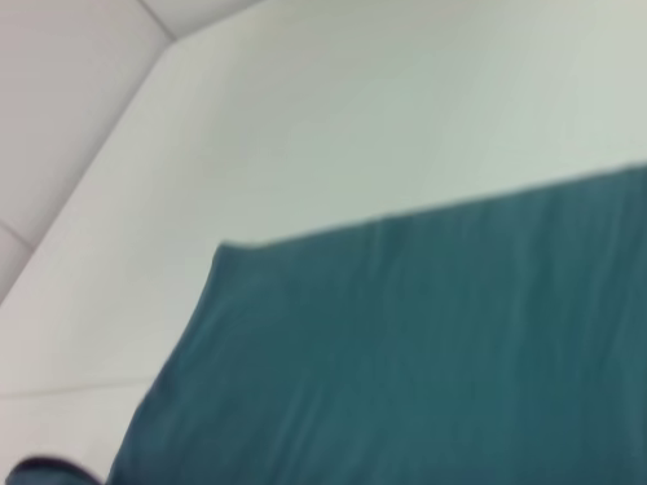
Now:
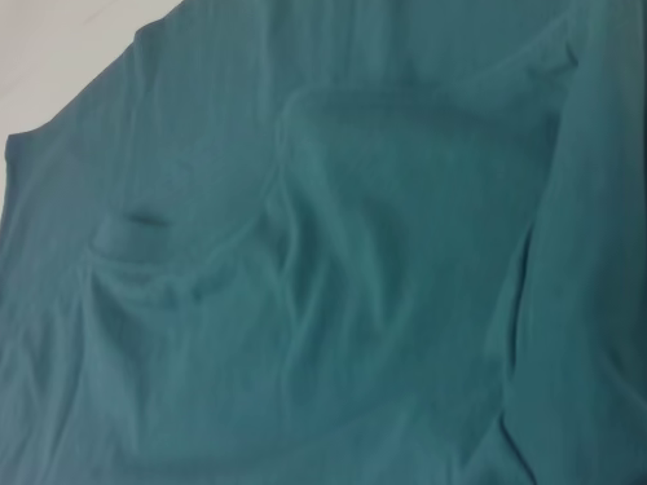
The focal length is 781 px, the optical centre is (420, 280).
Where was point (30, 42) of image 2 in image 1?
[133, 343]
